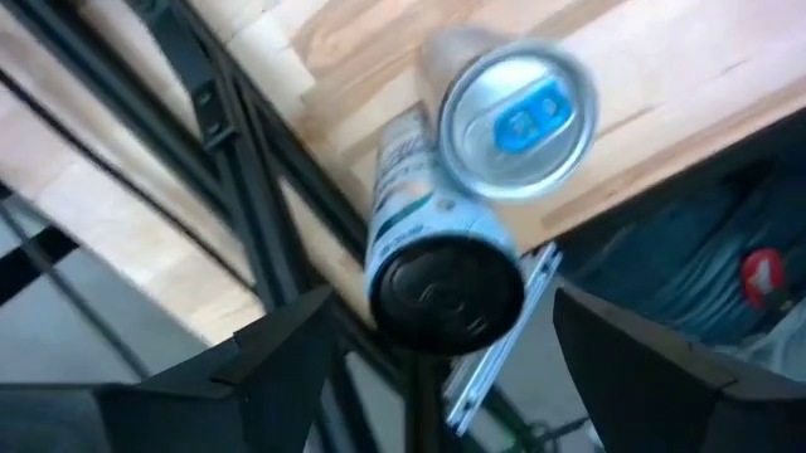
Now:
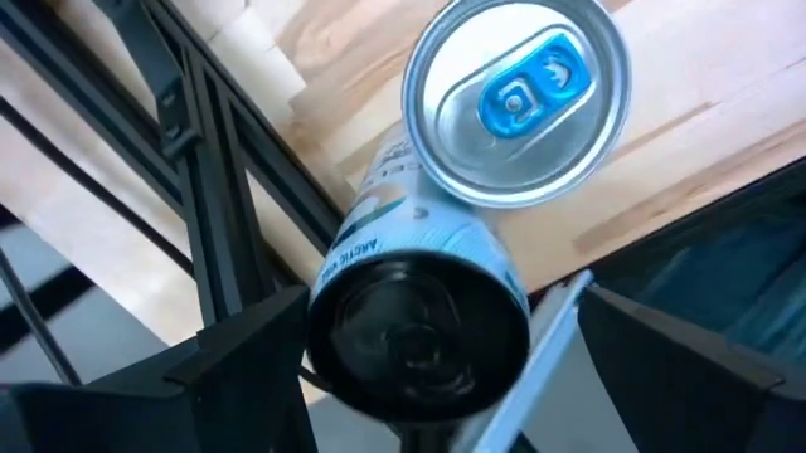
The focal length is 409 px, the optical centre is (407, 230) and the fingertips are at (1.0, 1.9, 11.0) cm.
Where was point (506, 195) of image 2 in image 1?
[511, 191]
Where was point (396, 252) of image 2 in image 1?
[436, 235]
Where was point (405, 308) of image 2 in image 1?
[441, 275]
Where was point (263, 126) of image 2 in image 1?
[279, 119]
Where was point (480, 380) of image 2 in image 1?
[490, 322]
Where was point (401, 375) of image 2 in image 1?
[437, 321]
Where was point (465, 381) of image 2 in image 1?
[481, 323]
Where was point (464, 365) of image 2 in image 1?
[480, 312]
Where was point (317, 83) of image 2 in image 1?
[327, 81]
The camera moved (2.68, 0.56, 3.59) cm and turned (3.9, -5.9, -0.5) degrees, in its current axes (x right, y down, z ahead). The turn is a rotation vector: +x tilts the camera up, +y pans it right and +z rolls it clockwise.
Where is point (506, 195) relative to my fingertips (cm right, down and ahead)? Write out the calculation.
In image 1: (511, 191)
Lens distortion: small
Corrected for the turn = (511, 191) rotated by (-3.9, 5.9, 0.5) degrees = (557, 219)
Shift in x = 557 − 506 = 51 px
Pixels from centre = 557 − 407 = 150 px
Depth = (focal length × move right − pixels from centre × move ahead) / shift = (409 × 2.68 − 150 × 3.59) / 51 = (1096.12 − 538.5) / 51 = 557.62 / 51 = 10.9 cm
Right of the camera = (x − centre x) × depth / focal length = (506 − 407) × 10.9 / 409 = 2.6 cm
Down from the camera = (y − centre y) × depth / focal length = (195 − 230) × 10.9 / 409 = -0.9 cm
From the fingertips = (right, down, depth) − fingertips = (2.6, -0.9, 10.9) − (1.0, 1.9, 11.0) = (1.6, -2.8, -0.1) cm
Would the fingertips close on that exact spot? no
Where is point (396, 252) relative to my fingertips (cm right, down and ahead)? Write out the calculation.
In image 1: (436, 235)
Lens distortion: small
Corrected for the turn = (436, 235) rotated by (-3.9, 5.9, 0.5) degrees = (479, 264)
Shift in x = 479 − 396 = 83 px
Pixels from centre = 479 − 407 = 72 px
Depth = (focal length × move right − pixels from centre × move ahead) / shift = (409 × 2.68 − 72 × 3.59) / 83 = (1096.12 − 258.48) / 83 = 837.64 / 83 = 10.1 cm
Right of the camera = (x − centre x) × depth / focal length = (396 − 407) × 10.1 / 409 = -0.3 cm
Down from the camera = (y − centre y) × depth / focal length = (252 − 230) × 10.1 / 409 = 0.5 cm
From the fingertips = (right, down, depth) − fingertips = (-0.3, 0.5, 10.1) − (1.0, 1.9, 11.0) = (-1.3, -1.4, -0.9) cm
Would the fingertips close on that exact spot? maybe
